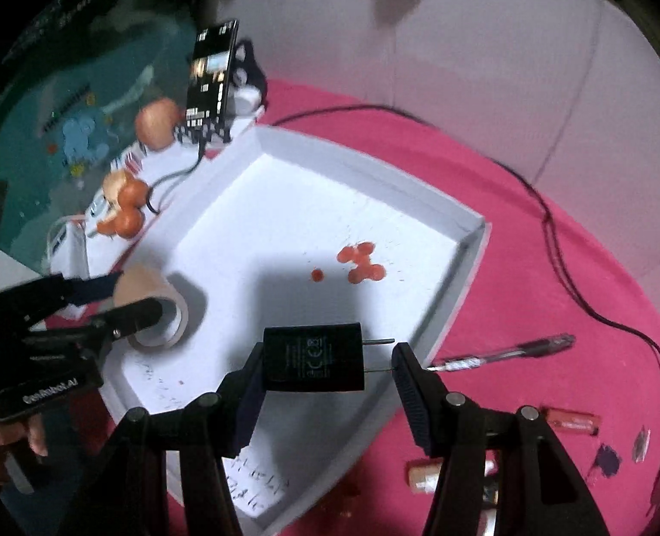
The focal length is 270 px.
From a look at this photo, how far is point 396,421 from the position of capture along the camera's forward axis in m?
0.160

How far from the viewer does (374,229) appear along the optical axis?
223 millimetres

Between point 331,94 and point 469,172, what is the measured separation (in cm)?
22.6

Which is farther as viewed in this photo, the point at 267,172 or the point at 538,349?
the point at 267,172

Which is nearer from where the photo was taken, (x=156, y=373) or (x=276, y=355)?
(x=276, y=355)

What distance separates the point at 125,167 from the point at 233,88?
20.5cm

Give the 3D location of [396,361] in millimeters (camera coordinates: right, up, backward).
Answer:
(28, -40, -106)

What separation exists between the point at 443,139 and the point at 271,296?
0.834ft

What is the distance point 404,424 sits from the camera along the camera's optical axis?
158 mm

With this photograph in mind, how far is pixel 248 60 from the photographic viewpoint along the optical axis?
250 mm

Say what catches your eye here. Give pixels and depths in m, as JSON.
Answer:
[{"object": "pink cloth", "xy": [528, 289], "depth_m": 0.182}, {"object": "black charger plug", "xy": [313, 357], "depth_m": 0.101}, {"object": "tape roll", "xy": [139, 283], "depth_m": 0.149}, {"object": "pen", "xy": [506, 353], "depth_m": 0.162}, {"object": "white tray", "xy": [472, 263], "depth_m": 0.161}]

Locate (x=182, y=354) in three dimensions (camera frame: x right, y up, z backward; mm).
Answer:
(-130, -74, -198)

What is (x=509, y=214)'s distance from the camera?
21.3cm

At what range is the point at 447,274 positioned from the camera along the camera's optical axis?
19.8 cm

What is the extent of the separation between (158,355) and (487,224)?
0.983 ft

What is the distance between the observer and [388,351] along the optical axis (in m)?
0.181

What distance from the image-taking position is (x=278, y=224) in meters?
0.238

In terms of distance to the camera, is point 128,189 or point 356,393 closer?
point 356,393
